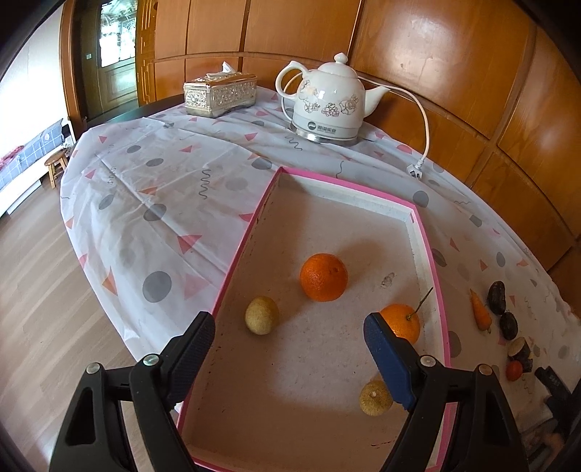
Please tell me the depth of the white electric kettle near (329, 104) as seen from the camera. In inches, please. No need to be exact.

roughly 13 inches

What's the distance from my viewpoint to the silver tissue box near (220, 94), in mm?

roughly 415 millimetres

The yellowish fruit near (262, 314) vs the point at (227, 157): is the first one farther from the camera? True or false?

false

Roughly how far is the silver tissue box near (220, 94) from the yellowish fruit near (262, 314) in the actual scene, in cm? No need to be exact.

roughly 52 centimetres

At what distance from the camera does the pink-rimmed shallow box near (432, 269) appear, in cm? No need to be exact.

roughly 20 centimetres

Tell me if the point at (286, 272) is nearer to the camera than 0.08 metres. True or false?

false

